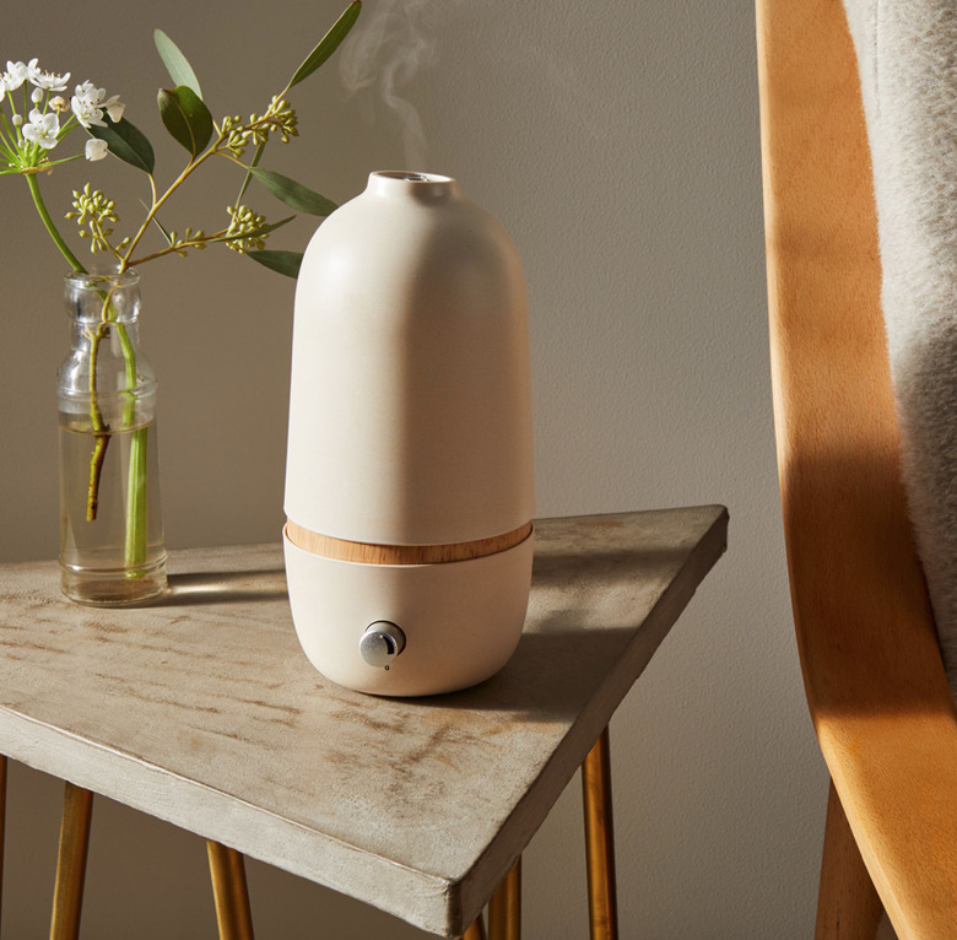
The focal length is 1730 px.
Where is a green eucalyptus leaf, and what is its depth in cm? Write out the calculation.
Pixel: (293, 193)
Opposite edges: (249, 169), (333, 211)
Size in pixels = sqrt((333 - 249)^2 + (211 - 169)^2) = 94 px
Physical size ≈ 4.2 cm
Depth = focal length * physical size / size in pixels = 1730 * 4.2 / 94 = 77.3 cm
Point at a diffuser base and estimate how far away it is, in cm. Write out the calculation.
Pixel: (423, 610)
Opposite edges: (293, 617), (524, 617)
Size in pixels = 524 - 293 = 231 px
Physical size ≈ 8.9 cm
Depth = focal length * physical size / size in pixels = 1730 * 8.9 / 231 = 66.7 cm
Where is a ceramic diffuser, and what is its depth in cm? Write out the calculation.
Pixel: (409, 441)
Opposite edges: (409, 695), (412, 176)
Size in pixels = sqrt((412 - 409)^2 + (695 - 176)^2) = 519 px
Physical size ≈ 19.5 cm
Depth = focal length * physical size / size in pixels = 1730 * 19.5 / 519 = 65.0 cm
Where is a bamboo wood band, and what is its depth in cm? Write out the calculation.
Pixel: (401, 551)
Opposite edges: (291, 541), (522, 541)
Size in pixels = 522 - 291 = 231 px
Physical size ≈ 8.8 cm
Depth = focal length * physical size / size in pixels = 1730 * 8.8 / 231 = 65.9 cm
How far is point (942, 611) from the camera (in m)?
0.702
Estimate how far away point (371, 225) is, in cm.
63.8
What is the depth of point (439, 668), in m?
0.672
